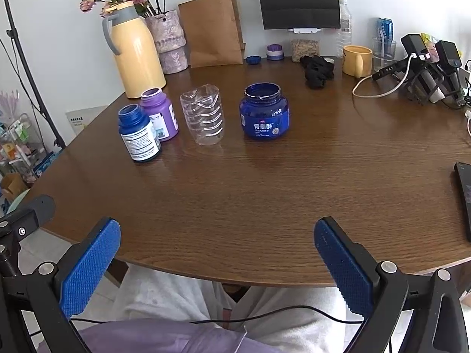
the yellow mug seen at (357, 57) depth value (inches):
20.5
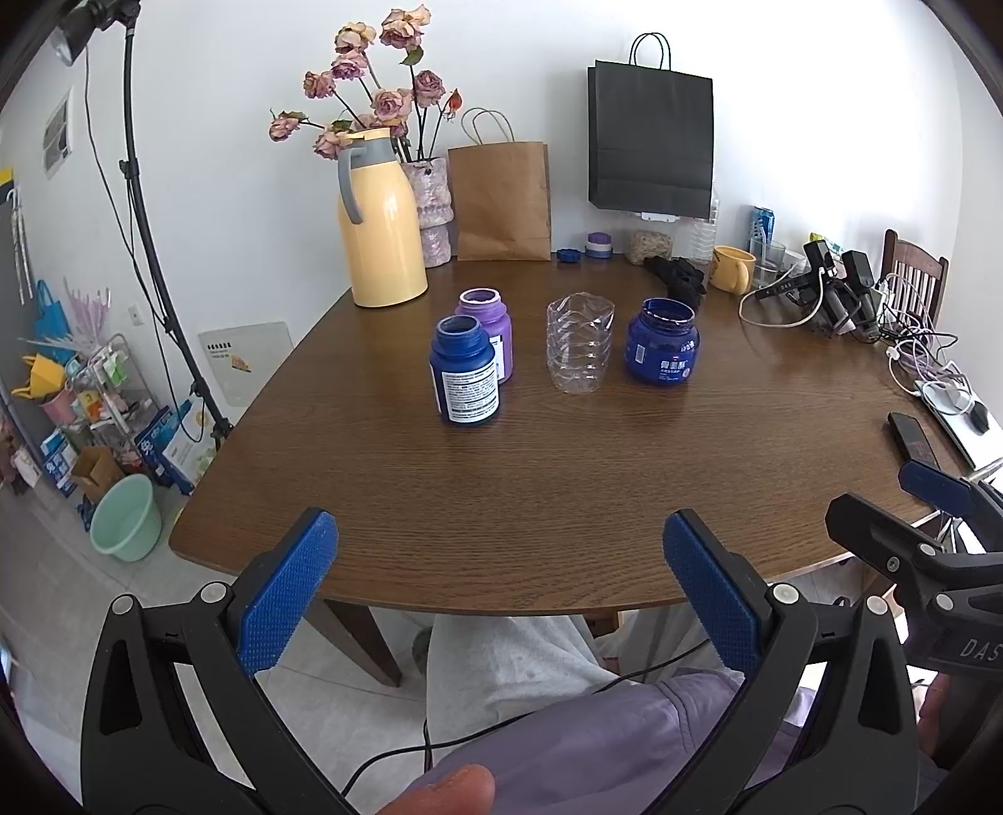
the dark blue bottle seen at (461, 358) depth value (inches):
13.3
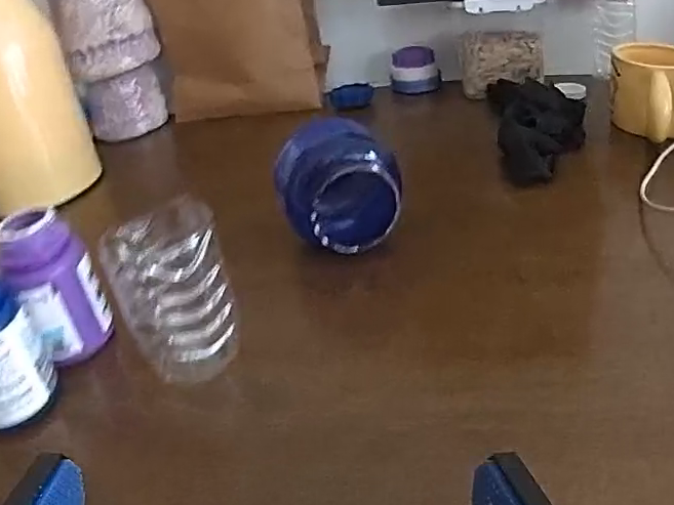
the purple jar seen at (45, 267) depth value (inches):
14.9
